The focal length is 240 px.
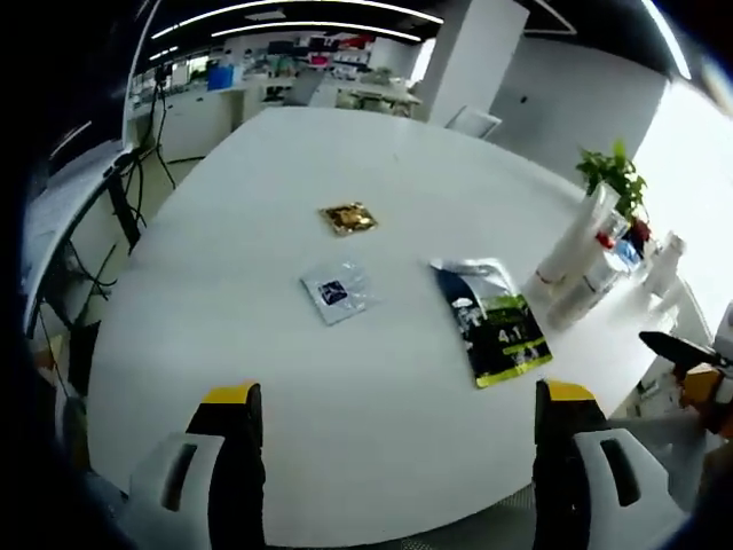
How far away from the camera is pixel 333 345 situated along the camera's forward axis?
0.645ft

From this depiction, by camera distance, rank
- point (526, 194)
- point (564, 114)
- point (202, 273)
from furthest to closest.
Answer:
1. point (564, 114)
2. point (526, 194)
3. point (202, 273)

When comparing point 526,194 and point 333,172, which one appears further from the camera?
point 526,194

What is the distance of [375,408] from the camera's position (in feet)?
0.556

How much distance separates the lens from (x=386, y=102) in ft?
10.114

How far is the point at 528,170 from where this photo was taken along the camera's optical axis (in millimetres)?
902

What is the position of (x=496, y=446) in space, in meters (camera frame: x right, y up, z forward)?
(0.092, -0.145, 0.163)

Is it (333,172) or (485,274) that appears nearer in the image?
(485,274)

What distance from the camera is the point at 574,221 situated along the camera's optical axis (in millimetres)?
220

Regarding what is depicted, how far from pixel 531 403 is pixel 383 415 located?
15.5 cm

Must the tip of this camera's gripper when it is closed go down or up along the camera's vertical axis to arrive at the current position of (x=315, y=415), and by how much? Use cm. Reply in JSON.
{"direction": "down", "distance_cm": 4.9}

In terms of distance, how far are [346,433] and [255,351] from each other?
0.098m

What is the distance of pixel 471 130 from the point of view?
1102 millimetres

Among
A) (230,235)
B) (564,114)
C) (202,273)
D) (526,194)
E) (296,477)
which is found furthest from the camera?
(564,114)

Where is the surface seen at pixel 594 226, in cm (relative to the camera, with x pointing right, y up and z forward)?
(24.4, 6.6, 20.9)

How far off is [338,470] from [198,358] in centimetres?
14.5

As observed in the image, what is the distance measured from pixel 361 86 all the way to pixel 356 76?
2.579m

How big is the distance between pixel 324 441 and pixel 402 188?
38.8 cm

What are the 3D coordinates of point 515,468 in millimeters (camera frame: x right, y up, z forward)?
(113, -169, 149)

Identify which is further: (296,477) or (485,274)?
(485,274)

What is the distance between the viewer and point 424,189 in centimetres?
42.1

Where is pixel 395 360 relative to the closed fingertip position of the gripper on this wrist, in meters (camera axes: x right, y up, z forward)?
(0.006, -0.017, 0.077)

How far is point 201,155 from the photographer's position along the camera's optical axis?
1.640m

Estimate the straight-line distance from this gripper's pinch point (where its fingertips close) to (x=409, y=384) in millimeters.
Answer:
76

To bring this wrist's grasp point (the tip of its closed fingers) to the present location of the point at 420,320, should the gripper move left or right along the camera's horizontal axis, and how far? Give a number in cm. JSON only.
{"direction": "right", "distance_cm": 3.2}

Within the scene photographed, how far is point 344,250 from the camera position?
271 mm

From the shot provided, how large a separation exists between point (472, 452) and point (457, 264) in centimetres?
21.8
